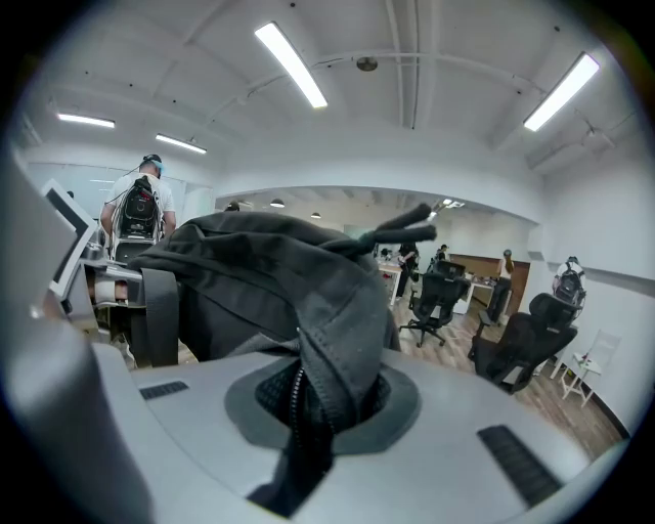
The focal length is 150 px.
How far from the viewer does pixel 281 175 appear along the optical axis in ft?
10.59

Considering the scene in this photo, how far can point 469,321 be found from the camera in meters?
2.49

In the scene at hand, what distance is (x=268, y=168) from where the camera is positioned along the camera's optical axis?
333.5 cm

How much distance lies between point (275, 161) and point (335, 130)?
5.173ft

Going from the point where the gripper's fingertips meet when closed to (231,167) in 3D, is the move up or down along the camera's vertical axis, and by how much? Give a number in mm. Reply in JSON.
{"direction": "up", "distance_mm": 2956}

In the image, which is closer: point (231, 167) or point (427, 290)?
point (427, 290)

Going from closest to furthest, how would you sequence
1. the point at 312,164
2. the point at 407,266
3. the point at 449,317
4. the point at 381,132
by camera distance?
the point at 449,317 → the point at 381,132 → the point at 312,164 → the point at 407,266

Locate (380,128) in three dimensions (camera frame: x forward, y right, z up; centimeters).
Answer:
(238.4, 97.2, 264.8)

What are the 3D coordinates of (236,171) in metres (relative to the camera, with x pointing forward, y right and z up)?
(3.709, -2.739, 2.678)

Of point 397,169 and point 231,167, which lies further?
point 231,167

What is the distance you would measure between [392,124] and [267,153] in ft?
9.82

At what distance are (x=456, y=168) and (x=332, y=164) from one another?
7.782 feet

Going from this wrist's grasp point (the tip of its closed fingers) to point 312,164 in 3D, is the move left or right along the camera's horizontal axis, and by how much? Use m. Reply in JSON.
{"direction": "left", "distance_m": 0.378}

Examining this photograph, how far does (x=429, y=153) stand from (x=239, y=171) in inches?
184.39

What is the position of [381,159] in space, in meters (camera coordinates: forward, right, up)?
(2.481, 0.940, 1.937)

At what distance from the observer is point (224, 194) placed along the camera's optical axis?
3.98 m

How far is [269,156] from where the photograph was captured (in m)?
3.28

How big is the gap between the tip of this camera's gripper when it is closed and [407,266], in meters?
3.69

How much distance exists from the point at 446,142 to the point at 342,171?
2.10 metres

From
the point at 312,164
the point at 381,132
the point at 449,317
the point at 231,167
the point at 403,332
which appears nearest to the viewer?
the point at 449,317

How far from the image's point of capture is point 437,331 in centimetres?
211.7

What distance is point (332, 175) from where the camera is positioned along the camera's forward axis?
283.3cm

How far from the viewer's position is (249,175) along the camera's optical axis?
3569mm

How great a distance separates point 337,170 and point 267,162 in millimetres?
1936

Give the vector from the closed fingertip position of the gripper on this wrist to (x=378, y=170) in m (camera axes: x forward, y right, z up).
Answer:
(2.418, 0.880, 1.759)

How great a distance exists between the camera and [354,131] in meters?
2.56

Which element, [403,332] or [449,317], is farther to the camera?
[403,332]
